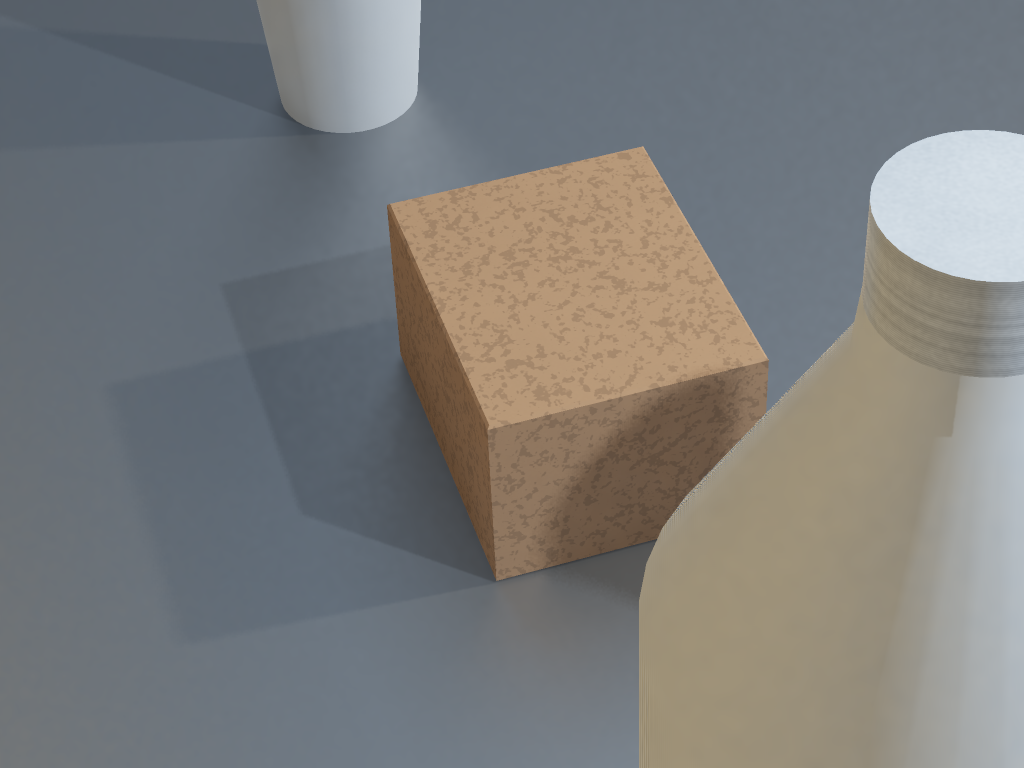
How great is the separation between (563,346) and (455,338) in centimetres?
3.0

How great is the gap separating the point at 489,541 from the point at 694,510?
31.8 centimetres

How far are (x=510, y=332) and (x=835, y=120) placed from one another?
0.689ft

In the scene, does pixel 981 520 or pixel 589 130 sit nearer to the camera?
pixel 981 520

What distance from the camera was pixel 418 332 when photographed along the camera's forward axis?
0.704 m

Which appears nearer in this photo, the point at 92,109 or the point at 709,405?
the point at 709,405

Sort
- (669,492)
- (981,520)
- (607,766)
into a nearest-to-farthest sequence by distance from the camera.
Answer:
1. (981,520)
2. (607,766)
3. (669,492)

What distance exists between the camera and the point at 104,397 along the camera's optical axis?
73.7 centimetres

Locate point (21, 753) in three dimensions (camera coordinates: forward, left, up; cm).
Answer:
(63.9, 12.9, -9.7)

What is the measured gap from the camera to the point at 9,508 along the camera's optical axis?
70.4 centimetres

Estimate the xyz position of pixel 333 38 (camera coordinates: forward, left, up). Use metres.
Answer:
(0.796, 0.059, 0.113)

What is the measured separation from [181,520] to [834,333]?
0.681 feet

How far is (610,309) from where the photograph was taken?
667mm

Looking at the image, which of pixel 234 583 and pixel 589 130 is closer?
pixel 234 583

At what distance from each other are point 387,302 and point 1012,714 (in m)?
0.461

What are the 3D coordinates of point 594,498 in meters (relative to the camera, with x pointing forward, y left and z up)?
(0.666, -0.023, -0.031)

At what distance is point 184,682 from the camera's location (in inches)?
25.77

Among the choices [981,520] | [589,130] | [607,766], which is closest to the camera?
[981,520]

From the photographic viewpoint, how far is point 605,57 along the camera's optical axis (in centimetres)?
85.4

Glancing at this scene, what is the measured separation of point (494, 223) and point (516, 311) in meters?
0.039

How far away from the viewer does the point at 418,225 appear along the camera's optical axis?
696 mm

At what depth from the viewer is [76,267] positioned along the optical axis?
78.2 centimetres

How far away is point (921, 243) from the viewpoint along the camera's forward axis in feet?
0.979
